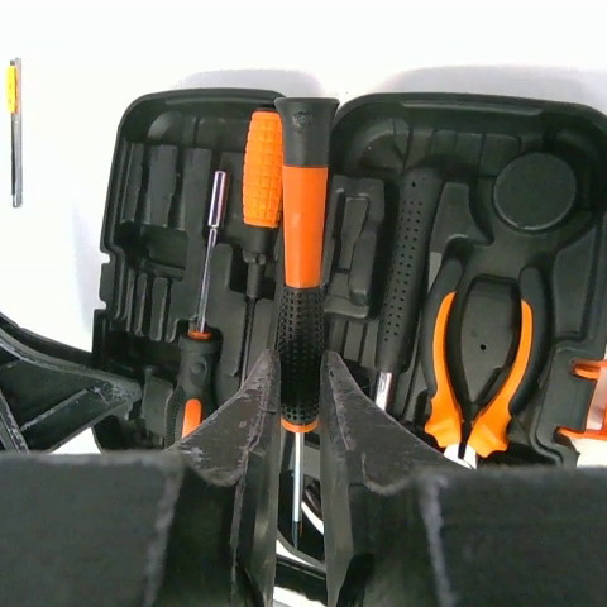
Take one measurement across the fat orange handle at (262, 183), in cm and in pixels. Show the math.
Physical span ≈ 6.2 cm
Edges: (261, 226), (264, 110)
Span in pixels = √((264 − 261)² + (226 − 110)²) = 116 px
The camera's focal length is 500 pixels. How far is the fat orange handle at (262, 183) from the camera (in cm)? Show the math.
Depth = focal length × physical span / span in pixels = 500 × 6.2 / 116 = 26.7 cm
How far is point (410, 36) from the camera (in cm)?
26.3
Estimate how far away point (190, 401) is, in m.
0.307
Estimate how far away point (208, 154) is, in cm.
29.8
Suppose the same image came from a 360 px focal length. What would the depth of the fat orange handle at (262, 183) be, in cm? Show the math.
Depth = focal length × physical span / span in pixels = 360 × 6.2 / 116 = 19.2 cm
